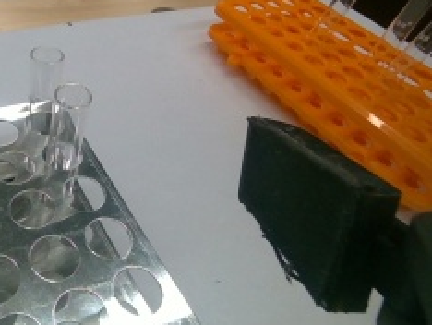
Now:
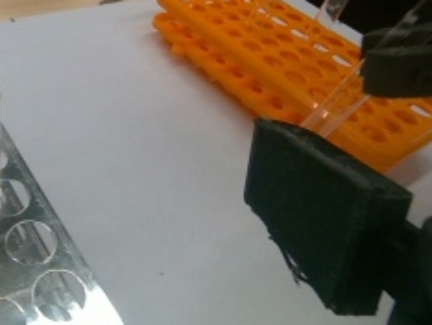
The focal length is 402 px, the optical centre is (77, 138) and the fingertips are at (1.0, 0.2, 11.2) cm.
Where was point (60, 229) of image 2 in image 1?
[135, 228]
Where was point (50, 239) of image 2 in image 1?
[127, 236]
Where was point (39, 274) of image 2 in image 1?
[118, 269]
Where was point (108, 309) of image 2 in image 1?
[184, 308]
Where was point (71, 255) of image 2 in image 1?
[147, 253]
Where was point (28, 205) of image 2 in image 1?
[104, 203]
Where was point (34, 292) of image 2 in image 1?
[113, 286]
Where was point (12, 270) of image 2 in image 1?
[92, 263]
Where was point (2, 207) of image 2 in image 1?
[72, 203]
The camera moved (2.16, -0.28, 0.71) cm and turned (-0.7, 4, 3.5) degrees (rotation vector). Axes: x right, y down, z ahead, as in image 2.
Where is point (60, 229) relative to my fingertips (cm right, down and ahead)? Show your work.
Match in image 1: (135, 228)
Lens distortion: small
With the camera's turn undone = (135, 228) rotated by (0.7, -4, -3.5) degrees = (112, 219)
Disparity in x = 112 − 60 = 52 px
Pixels from centre = 112 − 77 = 35 px
Depth = (focal length × move right − pixels from centre × move ahead) / disparity = (402 × 2.16 − 35 × 0.71) / 52 = (868.32 − 24.85) / 52 = 843.47 / 52 = 16.2 cm
Right of the camera = (x − centre x) × depth / focal length = (60 − 77) × 16.2 / 402 = -0.7 cm
Down from the camera = (y − centre y) × depth / focal length = (229 − 138) × 16.2 / 402 = 3.7 cm
Offset = (right, down, depth) − fingertips = (-0.7, 3.7, 16.2) − (1.0, 0.2, 11.2) = (-1.7, 3.5, 5.0) cm
Is that point where the fingertips would close? no
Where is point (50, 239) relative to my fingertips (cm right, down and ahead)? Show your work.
Match in image 1: (127, 236)
Lens distortion: small
With the camera's turn undone = (127, 236) rotated by (0.7, -4, -3.5) degrees = (104, 228)
Disparity in x = 104 − 50 = 54 px
Pixels from centre = 104 − 77 = 27 px
Depth = (focal length × move right − pixels from centre × move ahead) / disparity = (402 × 2.16 − 27 × 0.71) / 54 = (868.32 − 19.17) / 54 = 849.15 / 54 = 15.7 cm
Right of the camera = (x − centre x) × depth / focal length = (50 − 77) × 15.7 / 402 = -1.1 cm
Down from the camera = (y − centre y) × depth / focal length = (239 − 138) × 15.7 / 402 = 3.9 cm
Offset = (right, down, depth) − fingertips = (-1.1, 3.9, 15.7) − (1.0, 0.2, 11.2) = (-2.1, 3.7, 4.5) cm
Is that point where the fingertips would close? no
